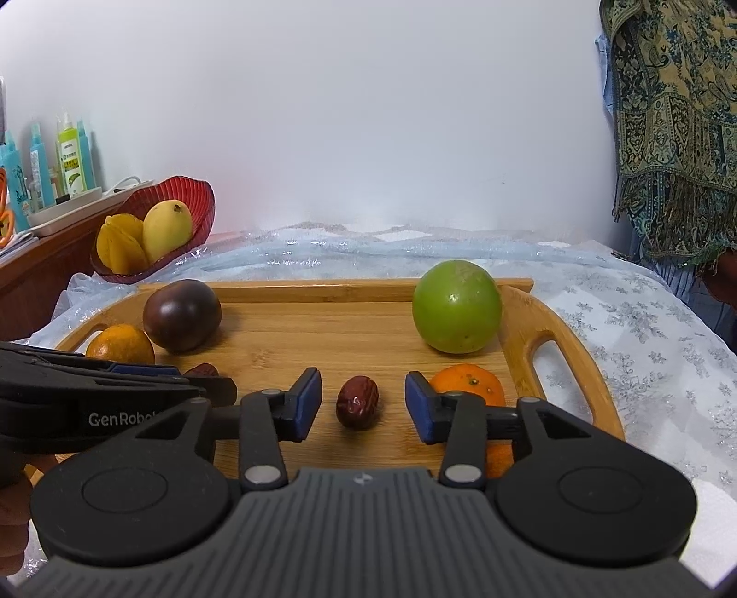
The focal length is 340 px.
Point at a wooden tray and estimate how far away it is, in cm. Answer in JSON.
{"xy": [346, 329], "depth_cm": 25.2}
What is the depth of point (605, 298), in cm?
29.1
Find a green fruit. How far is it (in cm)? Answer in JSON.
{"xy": [456, 301], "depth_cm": 19.3}
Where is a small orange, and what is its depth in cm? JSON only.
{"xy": [124, 343], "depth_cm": 17.2}
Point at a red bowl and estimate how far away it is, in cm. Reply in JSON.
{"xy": [195, 194], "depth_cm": 48.5}
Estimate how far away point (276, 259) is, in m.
0.400
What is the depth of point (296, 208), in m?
0.628
